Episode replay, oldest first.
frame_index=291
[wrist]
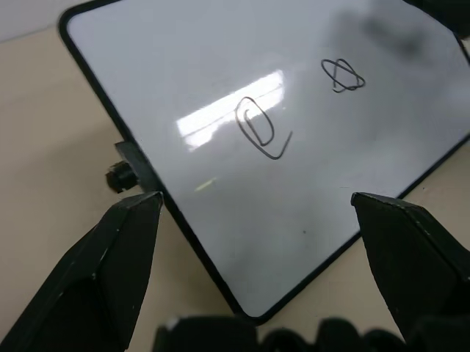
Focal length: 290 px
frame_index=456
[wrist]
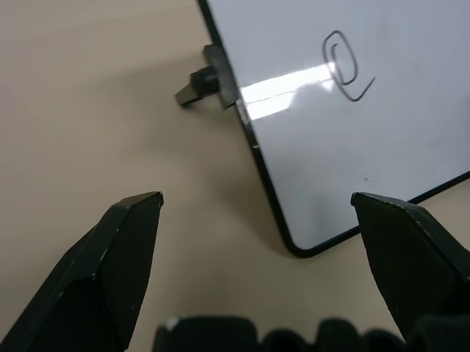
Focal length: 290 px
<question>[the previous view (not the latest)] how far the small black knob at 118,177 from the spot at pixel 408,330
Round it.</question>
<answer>12 centimetres</answer>
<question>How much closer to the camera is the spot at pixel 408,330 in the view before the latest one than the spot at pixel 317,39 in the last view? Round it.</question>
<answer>7 centimetres</answer>
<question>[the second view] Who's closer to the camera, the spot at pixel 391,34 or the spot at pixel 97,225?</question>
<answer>the spot at pixel 97,225</answer>
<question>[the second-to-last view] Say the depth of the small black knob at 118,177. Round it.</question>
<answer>13 centimetres</answer>
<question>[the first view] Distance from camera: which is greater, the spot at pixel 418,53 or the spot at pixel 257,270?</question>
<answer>the spot at pixel 418,53</answer>
